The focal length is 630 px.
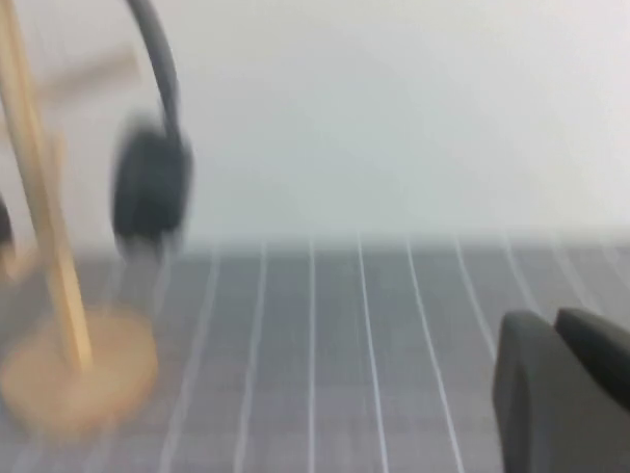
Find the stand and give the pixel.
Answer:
(45, 221)

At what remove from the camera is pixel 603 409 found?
83 millimetres

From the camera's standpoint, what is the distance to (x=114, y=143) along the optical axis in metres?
0.601

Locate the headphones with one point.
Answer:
(151, 195)

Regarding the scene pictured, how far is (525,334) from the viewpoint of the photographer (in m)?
0.104

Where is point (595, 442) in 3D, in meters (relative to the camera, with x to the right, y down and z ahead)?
(0.032, 0.024, 0.074)

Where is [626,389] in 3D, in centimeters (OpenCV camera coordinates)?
(4.2, 2.1, 8.6)

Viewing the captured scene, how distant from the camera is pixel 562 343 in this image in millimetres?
100

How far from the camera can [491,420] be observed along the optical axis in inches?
17.41

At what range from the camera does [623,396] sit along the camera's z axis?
0.280 ft

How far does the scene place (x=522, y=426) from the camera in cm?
7.8

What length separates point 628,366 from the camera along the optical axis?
9.2cm
